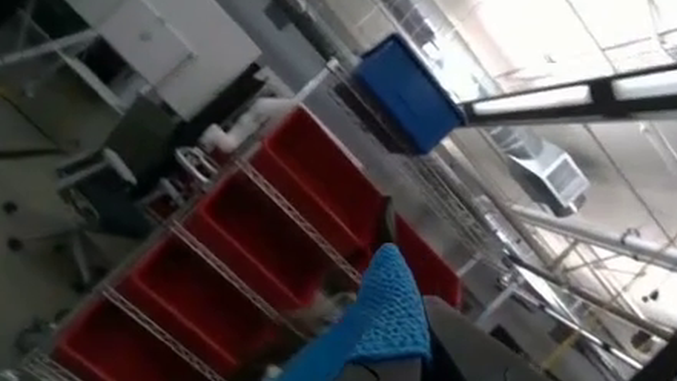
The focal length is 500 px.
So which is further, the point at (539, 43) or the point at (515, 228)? point at (515, 228)
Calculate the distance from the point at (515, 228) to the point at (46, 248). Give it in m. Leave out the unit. 3.77
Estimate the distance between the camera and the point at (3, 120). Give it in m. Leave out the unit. 3.92
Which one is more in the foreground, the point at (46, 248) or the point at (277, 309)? point at (277, 309)
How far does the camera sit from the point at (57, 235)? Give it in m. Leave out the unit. 2.96
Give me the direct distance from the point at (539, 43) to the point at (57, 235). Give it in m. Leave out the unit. 3.14
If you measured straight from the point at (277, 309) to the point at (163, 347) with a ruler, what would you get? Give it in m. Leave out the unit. 0.48
